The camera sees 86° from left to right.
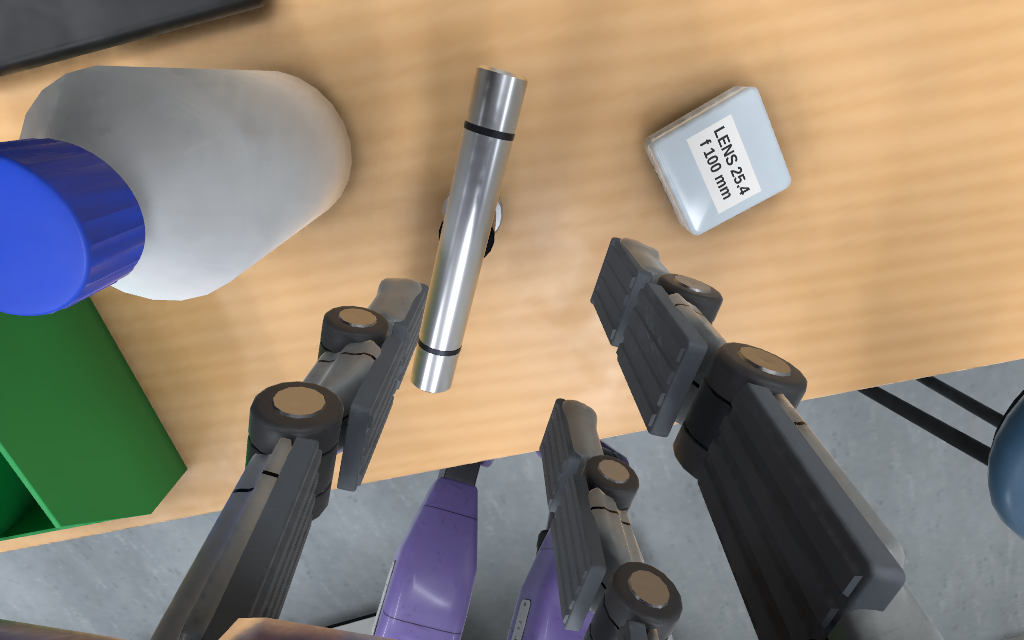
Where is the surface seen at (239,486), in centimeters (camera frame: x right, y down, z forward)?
(-4.1, 2.5, 8.2)

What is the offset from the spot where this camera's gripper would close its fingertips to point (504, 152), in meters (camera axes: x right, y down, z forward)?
(0.001, -0.077, 0.067)

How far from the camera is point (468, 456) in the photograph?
35.3 cm

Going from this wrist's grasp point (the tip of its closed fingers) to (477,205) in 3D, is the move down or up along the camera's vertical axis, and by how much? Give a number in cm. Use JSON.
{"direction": "up", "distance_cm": 5.8}

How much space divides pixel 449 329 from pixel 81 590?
1989mm

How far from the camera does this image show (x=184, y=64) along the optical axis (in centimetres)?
26.0

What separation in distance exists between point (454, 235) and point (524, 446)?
0.173 m

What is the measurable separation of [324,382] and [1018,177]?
1.174 ft

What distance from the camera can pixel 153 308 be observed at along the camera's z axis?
0.310m

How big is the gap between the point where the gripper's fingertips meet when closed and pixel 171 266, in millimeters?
102

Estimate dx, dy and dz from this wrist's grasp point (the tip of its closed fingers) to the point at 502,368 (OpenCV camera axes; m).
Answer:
(-0.002, 0.017, 0.180)

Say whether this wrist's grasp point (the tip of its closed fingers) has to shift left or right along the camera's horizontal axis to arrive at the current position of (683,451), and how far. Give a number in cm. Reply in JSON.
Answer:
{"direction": "right", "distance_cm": 3.4}

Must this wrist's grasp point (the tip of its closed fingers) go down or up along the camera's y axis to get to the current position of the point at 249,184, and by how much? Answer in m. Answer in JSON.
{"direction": "up", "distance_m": 0.054}

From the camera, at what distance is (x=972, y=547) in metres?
1.560

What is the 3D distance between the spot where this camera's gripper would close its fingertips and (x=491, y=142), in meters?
0.101

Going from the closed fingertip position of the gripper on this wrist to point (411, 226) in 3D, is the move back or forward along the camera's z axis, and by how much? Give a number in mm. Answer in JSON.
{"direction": "forward", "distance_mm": 146}

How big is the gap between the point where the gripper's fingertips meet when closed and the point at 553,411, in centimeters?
3.5

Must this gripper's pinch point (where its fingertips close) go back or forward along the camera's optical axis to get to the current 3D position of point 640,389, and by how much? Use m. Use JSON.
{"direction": "back", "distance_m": 0.038}

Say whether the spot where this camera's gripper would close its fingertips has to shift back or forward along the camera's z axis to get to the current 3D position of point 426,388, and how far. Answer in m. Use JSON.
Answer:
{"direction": "forward", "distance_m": 0.105}

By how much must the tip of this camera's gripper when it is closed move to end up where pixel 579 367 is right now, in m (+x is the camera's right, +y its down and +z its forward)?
(0.044, 0.016, 0.181)
